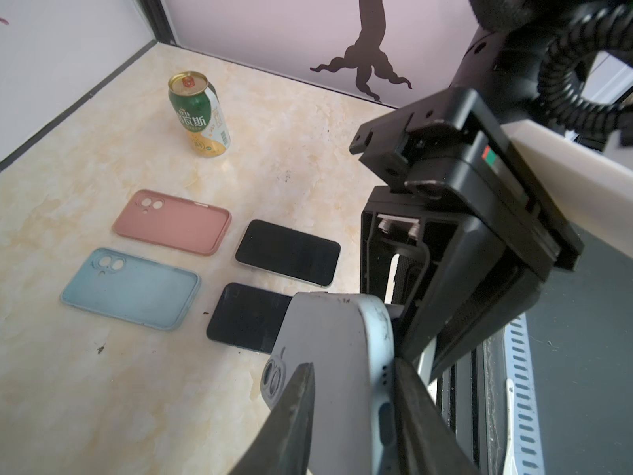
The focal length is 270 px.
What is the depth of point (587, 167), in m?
0.07
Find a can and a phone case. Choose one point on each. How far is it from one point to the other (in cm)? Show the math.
Can: at (193, 96), depth ≈ 38.7 cm
Phone case: at (122, 285), depth ≈ 35.0 cm
Difference across the image ≈ 26.1 cm
Depth difference = 38.7 - 35.0 = 3.7 cm
Straight-line distance = √(difference across the image² + depth difference²) = √(26.1² + 3.7²) = 26.4 cm
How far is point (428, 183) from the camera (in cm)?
8.6
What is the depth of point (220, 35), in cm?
66.4
